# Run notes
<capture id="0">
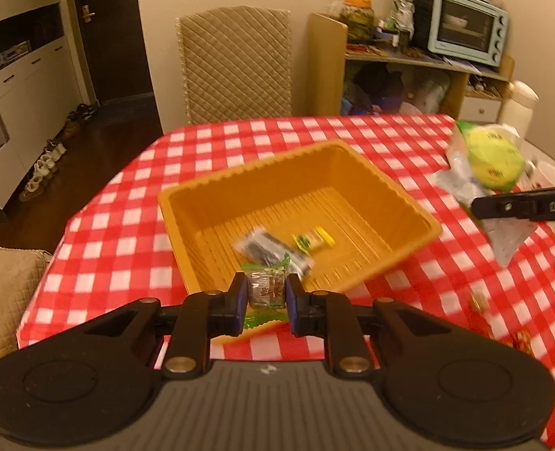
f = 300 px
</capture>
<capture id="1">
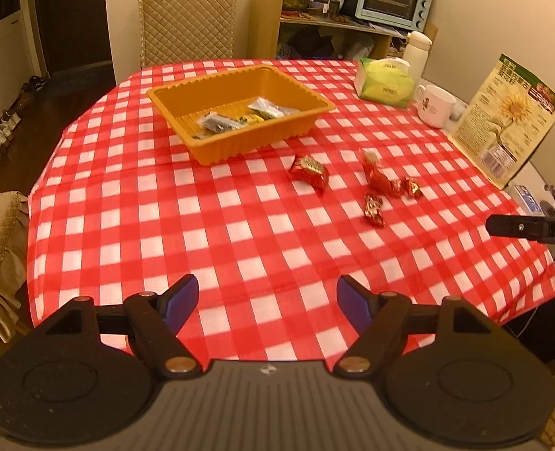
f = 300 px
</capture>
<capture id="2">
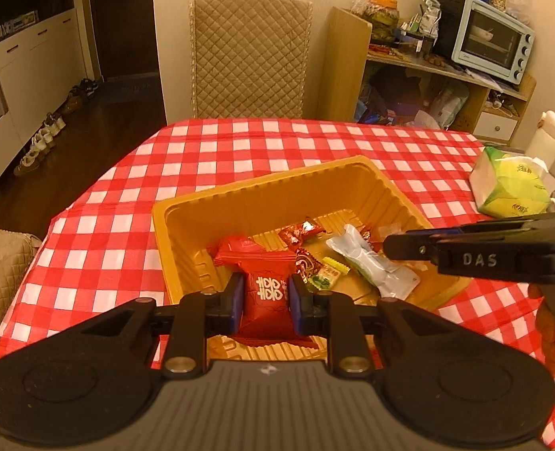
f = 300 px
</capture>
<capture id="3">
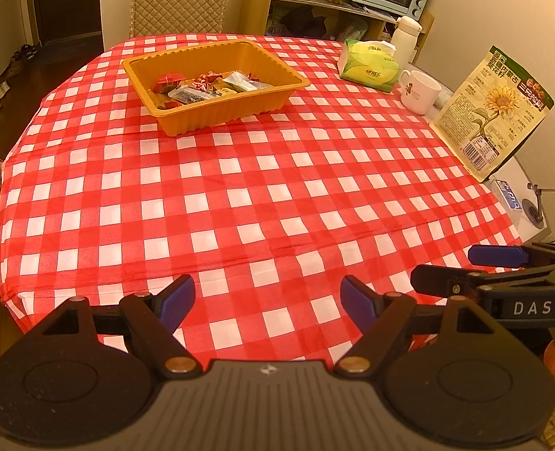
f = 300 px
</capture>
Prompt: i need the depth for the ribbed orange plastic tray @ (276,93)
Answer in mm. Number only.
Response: 447

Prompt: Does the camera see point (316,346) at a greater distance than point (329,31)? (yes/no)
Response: No.

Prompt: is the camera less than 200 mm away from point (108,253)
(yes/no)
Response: No.

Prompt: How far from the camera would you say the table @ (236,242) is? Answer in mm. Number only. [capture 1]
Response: 355

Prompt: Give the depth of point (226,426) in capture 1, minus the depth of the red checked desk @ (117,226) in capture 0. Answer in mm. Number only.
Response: -343

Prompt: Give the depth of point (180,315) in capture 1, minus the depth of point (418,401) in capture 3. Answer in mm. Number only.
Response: 63

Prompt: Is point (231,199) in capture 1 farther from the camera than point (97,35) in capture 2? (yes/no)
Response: No.

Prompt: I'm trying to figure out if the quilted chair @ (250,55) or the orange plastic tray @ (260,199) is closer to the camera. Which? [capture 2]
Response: orange plastic tray

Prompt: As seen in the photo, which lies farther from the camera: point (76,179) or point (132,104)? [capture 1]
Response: point (132,104)

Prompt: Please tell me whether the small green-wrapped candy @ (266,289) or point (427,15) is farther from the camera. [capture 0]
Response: point (427,15)

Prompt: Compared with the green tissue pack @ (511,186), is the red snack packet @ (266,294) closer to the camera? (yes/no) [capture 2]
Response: Yes.

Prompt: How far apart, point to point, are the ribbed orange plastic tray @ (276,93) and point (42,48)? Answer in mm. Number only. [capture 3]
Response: 3216

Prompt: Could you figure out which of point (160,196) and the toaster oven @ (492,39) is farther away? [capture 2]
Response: toaster oven @ (492,39)

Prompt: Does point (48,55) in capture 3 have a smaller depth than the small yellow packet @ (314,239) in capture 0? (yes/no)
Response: No.

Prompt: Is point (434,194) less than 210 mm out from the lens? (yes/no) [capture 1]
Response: No.

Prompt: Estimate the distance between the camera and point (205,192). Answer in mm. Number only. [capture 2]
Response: 306

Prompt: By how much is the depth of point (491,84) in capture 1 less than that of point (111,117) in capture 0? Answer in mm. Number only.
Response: 1841

